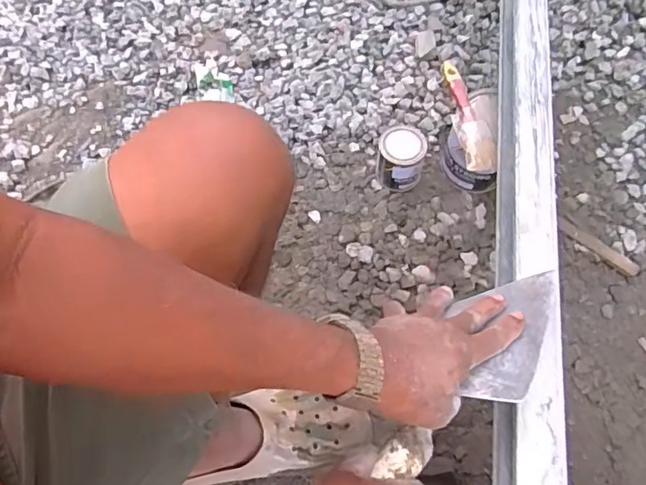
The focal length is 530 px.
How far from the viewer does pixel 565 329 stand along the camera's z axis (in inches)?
30.88

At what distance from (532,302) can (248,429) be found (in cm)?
35.7

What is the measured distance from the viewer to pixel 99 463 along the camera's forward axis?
0.376 m

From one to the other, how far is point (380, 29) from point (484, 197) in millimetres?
422

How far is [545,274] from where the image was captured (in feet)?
1.685

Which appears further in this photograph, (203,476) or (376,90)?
(376,90)

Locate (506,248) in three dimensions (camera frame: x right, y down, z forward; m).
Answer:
(0.212, 0.007, 0.611)

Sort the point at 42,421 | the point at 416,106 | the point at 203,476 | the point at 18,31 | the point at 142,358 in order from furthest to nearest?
the point at 18,31 > the point at 416,106 > the point at 203,476 > the point at 42,421 > the point at 142,358

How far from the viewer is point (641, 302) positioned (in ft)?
2.624

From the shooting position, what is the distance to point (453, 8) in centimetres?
104.5

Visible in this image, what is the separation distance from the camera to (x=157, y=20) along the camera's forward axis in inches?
42.61

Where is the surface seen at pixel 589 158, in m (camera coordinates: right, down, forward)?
(0.448, -0.142, 0.890)

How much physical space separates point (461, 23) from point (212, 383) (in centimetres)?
94.0

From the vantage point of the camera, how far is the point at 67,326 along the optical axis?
263mm

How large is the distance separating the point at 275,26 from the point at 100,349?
947 mm

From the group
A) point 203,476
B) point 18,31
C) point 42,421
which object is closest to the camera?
point 42,421

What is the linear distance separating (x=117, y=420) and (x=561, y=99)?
902 mm

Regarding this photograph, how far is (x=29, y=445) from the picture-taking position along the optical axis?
0.351 m

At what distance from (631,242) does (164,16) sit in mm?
971

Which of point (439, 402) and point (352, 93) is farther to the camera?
point (352, 93)

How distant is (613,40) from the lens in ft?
3.261

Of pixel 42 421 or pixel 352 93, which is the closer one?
pixel 42 421

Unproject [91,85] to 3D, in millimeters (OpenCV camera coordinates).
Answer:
(-430, -292, 982)
